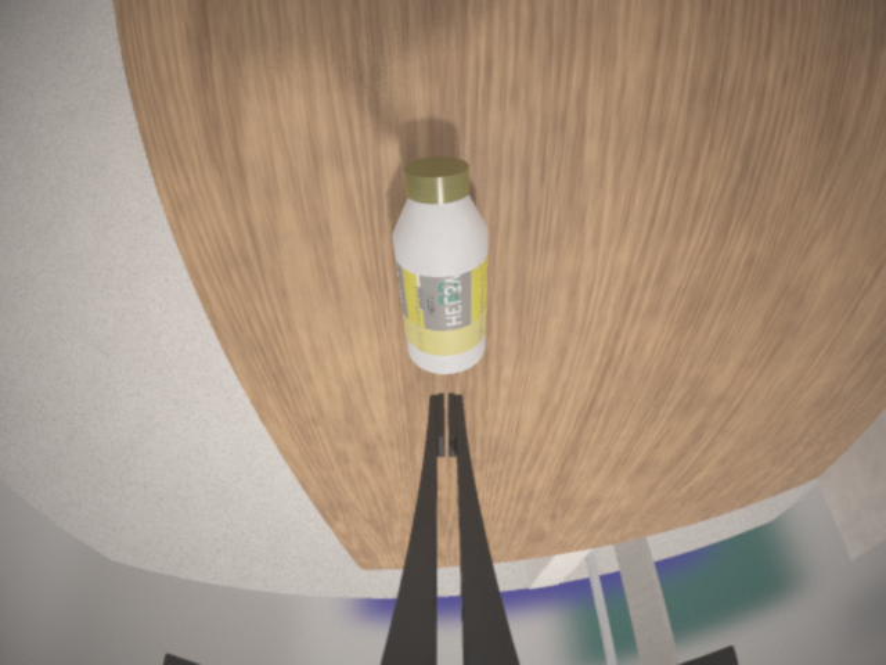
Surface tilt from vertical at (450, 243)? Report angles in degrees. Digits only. 62
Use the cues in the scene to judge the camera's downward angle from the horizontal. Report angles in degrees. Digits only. 48
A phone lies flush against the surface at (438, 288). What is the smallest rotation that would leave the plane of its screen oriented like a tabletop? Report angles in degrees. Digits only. 8
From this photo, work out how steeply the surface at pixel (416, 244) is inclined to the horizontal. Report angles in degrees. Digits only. 42
